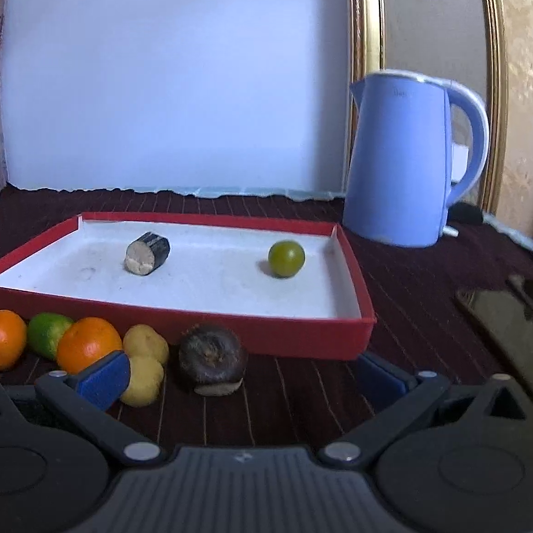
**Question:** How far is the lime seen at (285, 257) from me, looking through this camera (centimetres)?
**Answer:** 30.4

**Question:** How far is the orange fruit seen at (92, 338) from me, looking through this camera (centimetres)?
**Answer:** 18.3

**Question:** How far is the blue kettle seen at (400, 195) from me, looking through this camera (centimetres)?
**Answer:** 40.0

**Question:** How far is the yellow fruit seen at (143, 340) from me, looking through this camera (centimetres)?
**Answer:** 19.7

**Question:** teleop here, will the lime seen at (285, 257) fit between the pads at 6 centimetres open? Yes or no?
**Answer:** Yes

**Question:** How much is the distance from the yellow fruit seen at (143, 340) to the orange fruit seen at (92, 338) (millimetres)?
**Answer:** 31

